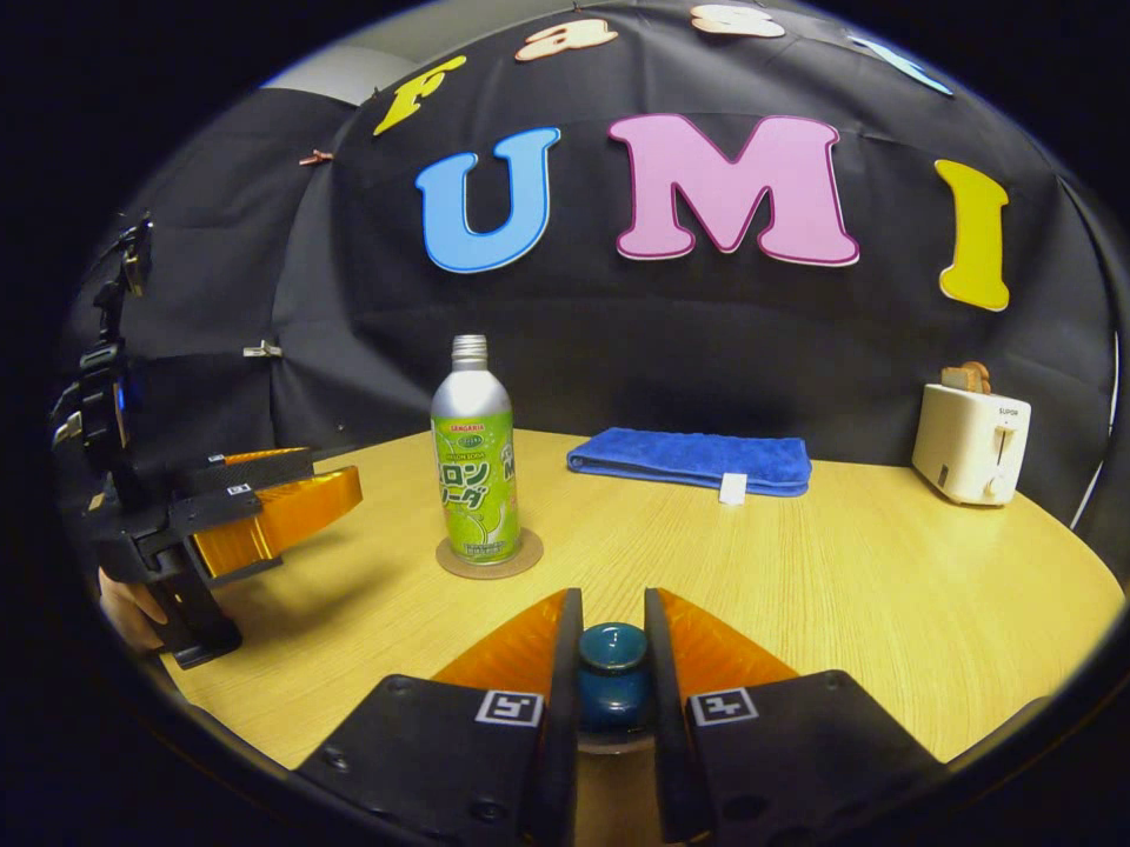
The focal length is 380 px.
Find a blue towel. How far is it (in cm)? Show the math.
Location: (669, 457)
Opposite edges: (567, 454), (810, 468)
Apparent size = sqrt((810 - 567)^2 + (468 - 454)^2) = 243 px
True size ≈ 37.8 cm
Depth = focal length * true size / apparent size = 380 * 37.8 / 243 = 59.1 cm
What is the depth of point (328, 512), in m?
0.175
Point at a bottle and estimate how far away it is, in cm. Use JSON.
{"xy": [470, 407], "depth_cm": 27.0}
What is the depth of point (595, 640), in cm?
10.6
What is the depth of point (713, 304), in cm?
56.8
